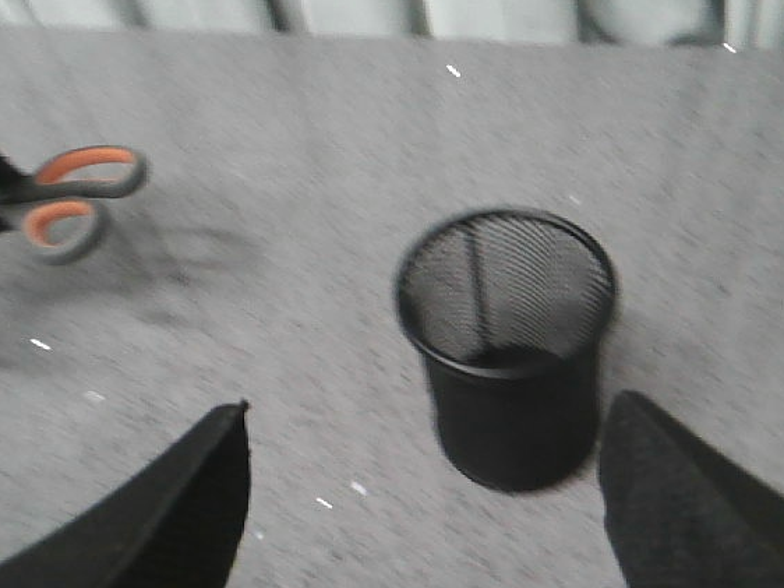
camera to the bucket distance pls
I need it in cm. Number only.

34.9

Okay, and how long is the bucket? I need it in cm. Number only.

12.5

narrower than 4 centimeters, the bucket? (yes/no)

no

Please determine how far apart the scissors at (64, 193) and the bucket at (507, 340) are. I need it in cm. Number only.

24.9

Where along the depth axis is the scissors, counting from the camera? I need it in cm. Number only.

37.1

